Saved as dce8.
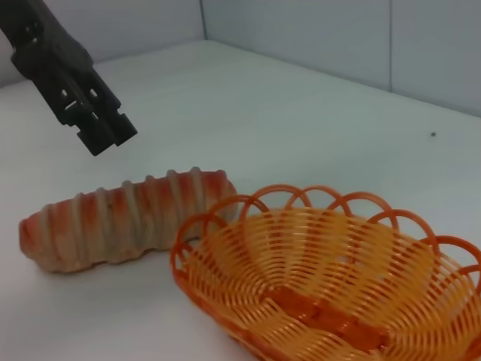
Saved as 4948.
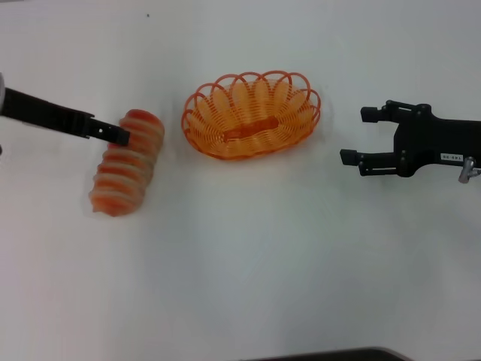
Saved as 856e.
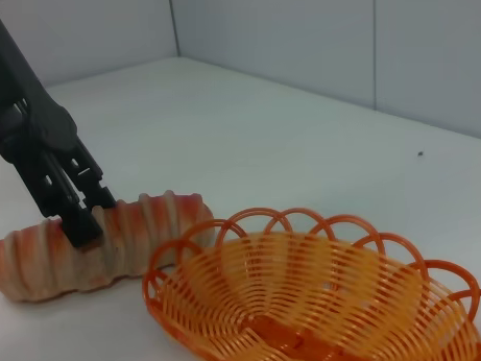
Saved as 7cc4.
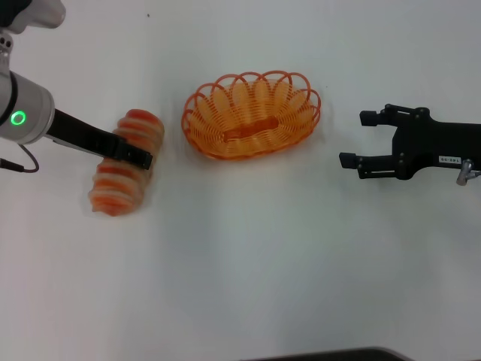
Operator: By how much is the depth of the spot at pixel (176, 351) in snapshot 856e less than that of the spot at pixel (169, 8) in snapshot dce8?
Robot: 60.6 centimetres
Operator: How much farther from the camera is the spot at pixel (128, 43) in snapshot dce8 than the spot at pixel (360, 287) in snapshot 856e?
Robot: 59.5 centimetres
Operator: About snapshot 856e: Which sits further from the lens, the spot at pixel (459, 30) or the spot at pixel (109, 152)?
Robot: The spot at pixel (109, 152)
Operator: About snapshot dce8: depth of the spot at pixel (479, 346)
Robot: About 25.5 centimetres
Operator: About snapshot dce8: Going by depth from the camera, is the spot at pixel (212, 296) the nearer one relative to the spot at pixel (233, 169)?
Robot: Yes
